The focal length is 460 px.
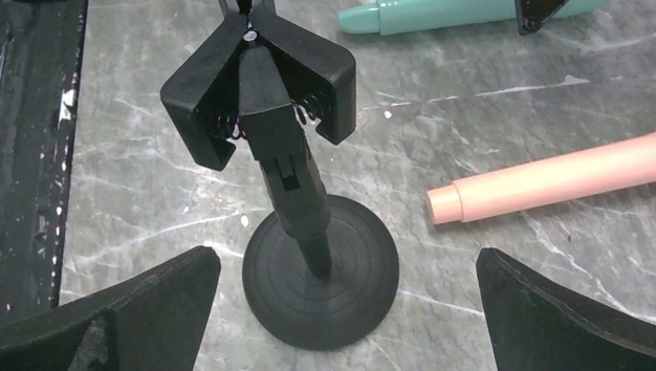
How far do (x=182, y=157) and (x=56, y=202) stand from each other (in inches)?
3.93

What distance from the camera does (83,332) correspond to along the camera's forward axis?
0.272 ft

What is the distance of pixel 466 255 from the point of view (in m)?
0.32

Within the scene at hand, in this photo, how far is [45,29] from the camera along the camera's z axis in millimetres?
429

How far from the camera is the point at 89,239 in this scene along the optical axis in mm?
347

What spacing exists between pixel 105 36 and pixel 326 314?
0.32 meters

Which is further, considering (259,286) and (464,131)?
(464,131)

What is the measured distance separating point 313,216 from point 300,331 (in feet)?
0.45

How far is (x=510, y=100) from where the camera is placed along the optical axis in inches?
14.67

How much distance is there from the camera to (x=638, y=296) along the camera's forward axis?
302 mm

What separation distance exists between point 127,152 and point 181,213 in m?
0.07

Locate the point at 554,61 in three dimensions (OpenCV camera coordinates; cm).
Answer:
(19.8, -10.8, 38.5)

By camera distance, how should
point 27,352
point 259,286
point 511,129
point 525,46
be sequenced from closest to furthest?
point 27,352 < point 259,286 < point 511,129 < point 525,46

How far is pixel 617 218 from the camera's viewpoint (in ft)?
1.07

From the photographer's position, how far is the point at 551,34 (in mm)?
397

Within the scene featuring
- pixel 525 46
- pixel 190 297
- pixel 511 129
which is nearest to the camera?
pixel 190 297

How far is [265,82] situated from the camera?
123 mm

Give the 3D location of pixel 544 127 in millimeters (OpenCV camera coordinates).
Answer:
(177, -48, 360)

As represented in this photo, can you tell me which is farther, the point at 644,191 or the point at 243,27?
the point at 644,191

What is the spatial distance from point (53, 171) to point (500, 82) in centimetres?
36.9

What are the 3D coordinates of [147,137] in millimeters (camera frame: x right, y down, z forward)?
(-145, -38, 380)

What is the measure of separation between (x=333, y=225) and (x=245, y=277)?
0.233 ft

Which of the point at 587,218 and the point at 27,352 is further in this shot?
the point at 587,218
